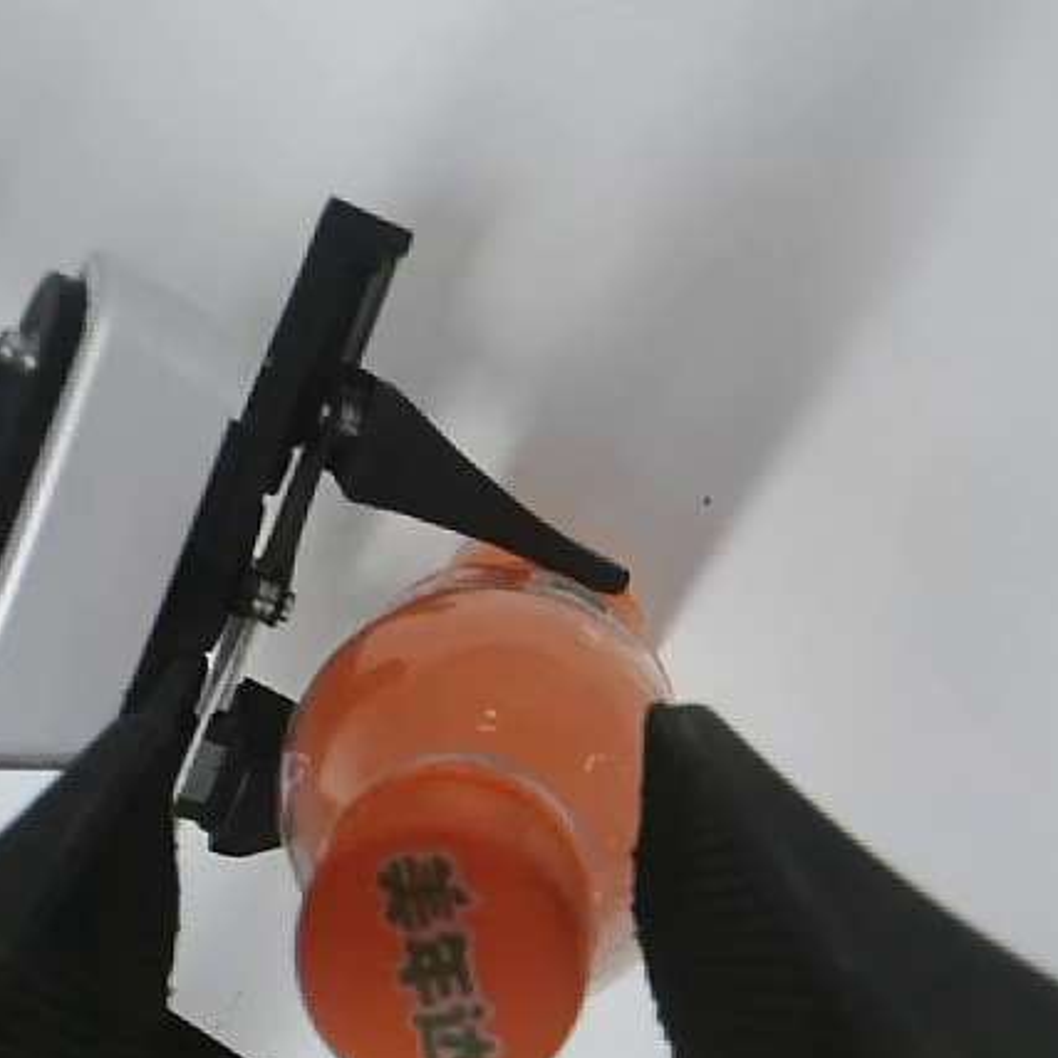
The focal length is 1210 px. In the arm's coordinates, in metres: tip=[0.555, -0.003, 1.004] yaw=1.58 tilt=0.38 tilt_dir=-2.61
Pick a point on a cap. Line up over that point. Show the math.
Cap: at (439, 960)
Where the gripper would land: (417, 791)
Error right in the image ≈ 0.003 m
Error up in the image ≈ -0.015 m
Image right, in the arm's axes = (cos(yaw), sin(yaw)) = (cos(1.58), sin(1.58)) = (-0.009, 1.000)
Image up, in the arm's axes = (-sin(yaw), cos(yaw)) = (-1.000, -0.009)
Move = error right * image right + error up * image up = 0.003 * (-0.009, 1.000) + (-0.015) * (-1.000, -0.009) = (0.015, 0.003) m
Goal = tip + move = (0.555, -0.003) + (0.015, 0.003) = (0.570, 0.000) m
Length of the move = sqrt(0.015^2 + 0.003^2) = 0.015 m
Already lined up (within 0.02 m)? 0.015 < 0.02, so yes
